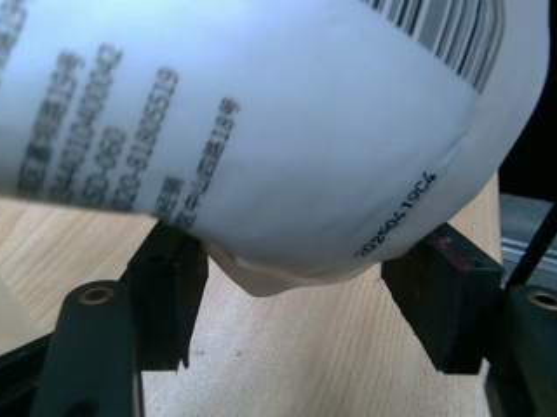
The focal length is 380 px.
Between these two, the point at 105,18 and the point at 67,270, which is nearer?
the point at 105,18

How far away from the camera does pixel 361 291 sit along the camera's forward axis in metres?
0.17

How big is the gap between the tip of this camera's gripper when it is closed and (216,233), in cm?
5.5

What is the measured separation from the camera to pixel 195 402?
0.13 meters

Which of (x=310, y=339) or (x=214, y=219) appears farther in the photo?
(x=310, y=339)

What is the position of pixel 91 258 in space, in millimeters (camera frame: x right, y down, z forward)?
(-96, 26, 189)

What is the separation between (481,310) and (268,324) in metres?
0.10

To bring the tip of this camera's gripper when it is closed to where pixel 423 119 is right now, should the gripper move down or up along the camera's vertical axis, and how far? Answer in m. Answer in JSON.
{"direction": "up", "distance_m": 0.022}

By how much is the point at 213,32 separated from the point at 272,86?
10 millimetres

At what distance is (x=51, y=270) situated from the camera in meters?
0.18

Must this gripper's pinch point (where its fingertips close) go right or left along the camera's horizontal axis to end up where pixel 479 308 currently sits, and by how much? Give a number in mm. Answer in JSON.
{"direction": "right", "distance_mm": 33}

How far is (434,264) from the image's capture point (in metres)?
0.08

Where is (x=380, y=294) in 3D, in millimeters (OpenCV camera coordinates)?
(46, 39, 173)

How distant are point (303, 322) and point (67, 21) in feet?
0.46

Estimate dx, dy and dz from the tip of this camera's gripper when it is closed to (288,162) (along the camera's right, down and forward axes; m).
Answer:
(-0.003, -0.014, -0.058)

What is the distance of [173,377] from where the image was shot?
0.14 m

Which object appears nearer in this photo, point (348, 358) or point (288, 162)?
point (288, 162)

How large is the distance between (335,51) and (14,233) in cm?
22.0

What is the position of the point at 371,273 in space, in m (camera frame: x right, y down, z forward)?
(0.044, 0.031, 0.183)

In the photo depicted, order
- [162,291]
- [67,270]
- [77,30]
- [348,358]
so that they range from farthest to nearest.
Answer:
[67,270] > [348,358] > [162,291] > [77,30]

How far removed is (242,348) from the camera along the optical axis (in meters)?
0.15

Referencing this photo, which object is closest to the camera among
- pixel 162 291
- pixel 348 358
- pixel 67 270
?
pixel 162 291

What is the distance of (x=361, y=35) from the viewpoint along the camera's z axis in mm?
55

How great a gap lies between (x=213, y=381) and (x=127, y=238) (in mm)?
97

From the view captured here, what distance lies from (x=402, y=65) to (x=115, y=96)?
1.65 inches

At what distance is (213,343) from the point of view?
152 millimetres

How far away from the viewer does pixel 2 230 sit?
20.6 centimetres
